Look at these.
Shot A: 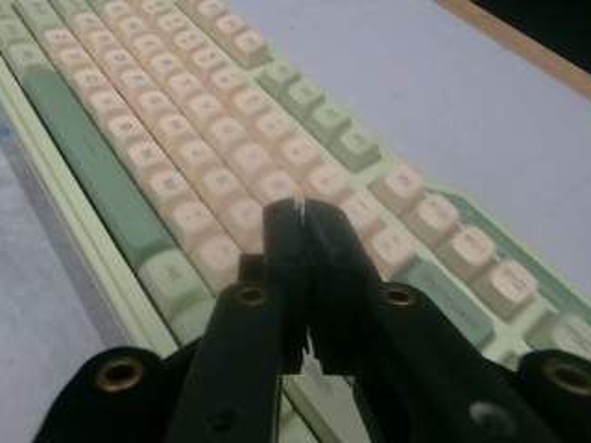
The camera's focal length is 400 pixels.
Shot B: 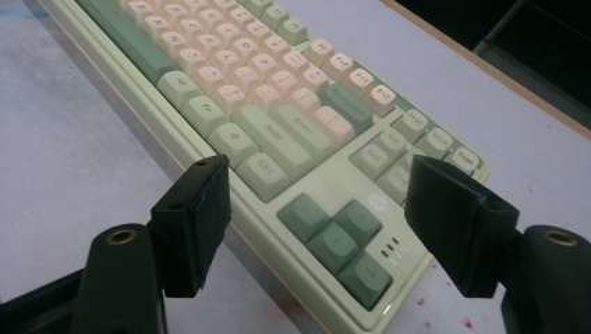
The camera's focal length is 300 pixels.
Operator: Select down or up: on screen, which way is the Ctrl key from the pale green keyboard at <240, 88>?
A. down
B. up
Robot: A.
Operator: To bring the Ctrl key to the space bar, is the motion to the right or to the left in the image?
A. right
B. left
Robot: B.
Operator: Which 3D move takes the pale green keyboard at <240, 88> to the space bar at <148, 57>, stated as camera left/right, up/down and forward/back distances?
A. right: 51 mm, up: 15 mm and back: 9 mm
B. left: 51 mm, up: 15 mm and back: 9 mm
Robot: B.
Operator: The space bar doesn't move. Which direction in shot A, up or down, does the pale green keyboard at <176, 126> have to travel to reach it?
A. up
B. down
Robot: B.
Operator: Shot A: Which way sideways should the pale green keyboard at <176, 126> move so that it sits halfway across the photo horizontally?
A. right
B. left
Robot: A.
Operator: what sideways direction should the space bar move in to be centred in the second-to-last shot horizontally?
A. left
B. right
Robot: B.
